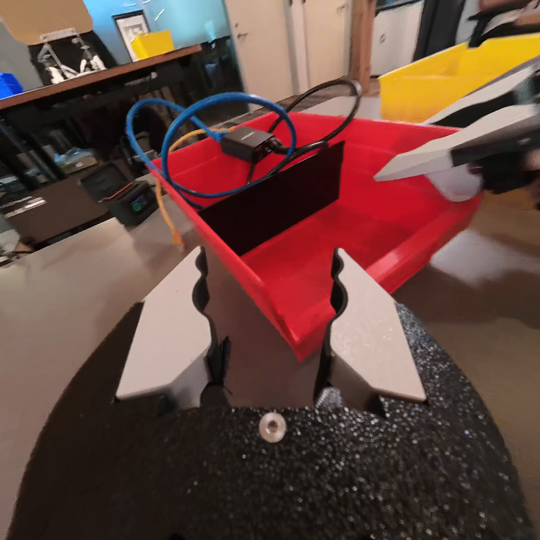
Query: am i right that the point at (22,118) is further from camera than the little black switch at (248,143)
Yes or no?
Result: Yes
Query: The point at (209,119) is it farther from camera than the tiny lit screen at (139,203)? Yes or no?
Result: Yes
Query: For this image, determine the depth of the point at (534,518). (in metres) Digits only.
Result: 0.109
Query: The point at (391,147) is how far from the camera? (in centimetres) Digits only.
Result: 22.5
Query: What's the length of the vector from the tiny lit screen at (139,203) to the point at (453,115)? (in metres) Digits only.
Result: 0.434
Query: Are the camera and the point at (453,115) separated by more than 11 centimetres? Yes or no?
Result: Yes
